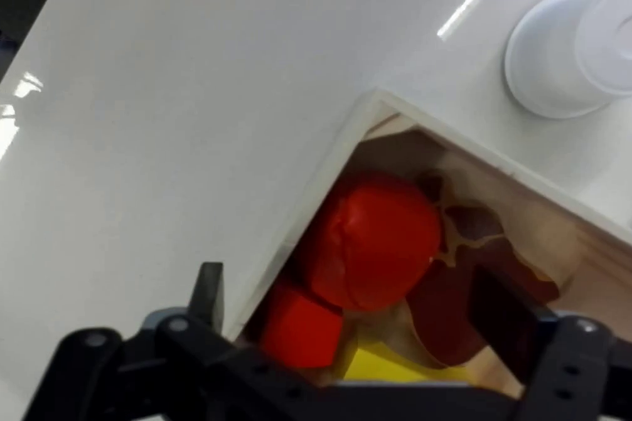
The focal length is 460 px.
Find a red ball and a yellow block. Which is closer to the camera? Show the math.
Red ball: at (368, 245), depth ≈ 17.4 cm
Yellow block: at (368, 361), depth ≈ 20.9 cm
Depths: 17.4 < 20.9
Answer: red ball
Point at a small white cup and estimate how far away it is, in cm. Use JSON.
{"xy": [580, 61], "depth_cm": 15.4}
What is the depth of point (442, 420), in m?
0.09
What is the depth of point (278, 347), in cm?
19.5
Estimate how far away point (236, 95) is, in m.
0.22
